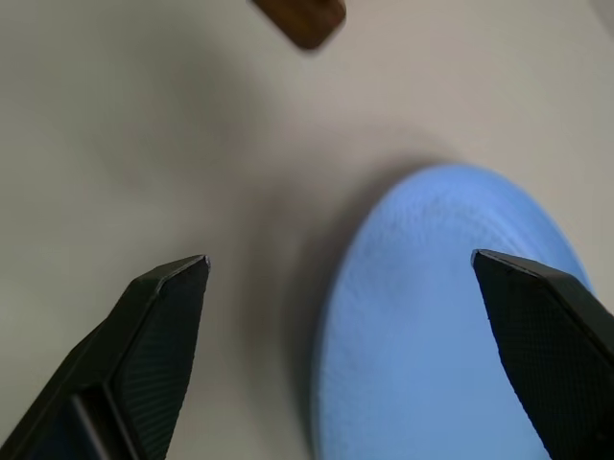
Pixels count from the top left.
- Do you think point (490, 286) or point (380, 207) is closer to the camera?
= point (490, 286)
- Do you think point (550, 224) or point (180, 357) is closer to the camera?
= point (180, 357)
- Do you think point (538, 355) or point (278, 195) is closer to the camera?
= point (538, 355)
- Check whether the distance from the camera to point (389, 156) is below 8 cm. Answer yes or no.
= no
